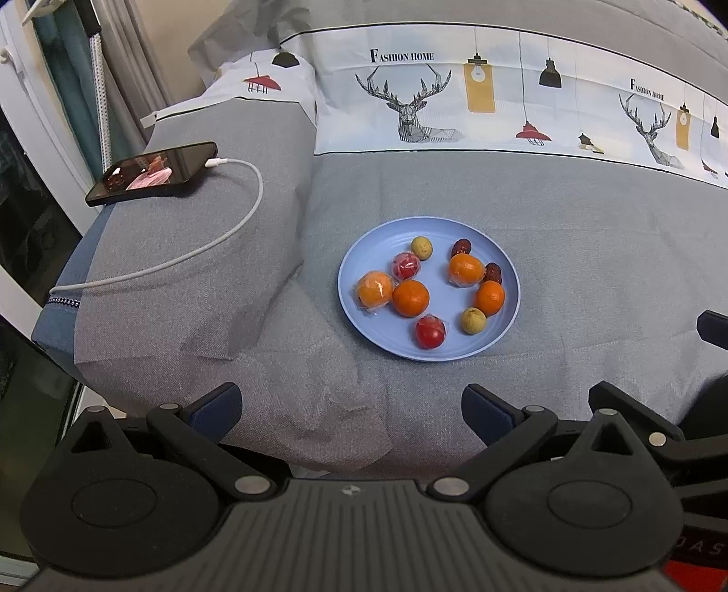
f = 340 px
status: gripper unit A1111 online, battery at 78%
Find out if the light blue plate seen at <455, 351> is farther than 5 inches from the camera Yep.
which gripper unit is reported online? The gripper unit online is A1111.
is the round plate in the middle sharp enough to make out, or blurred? Sharp and clear
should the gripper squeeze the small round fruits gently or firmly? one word Gently
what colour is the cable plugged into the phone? White
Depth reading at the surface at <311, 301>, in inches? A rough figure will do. Around 15 inches.
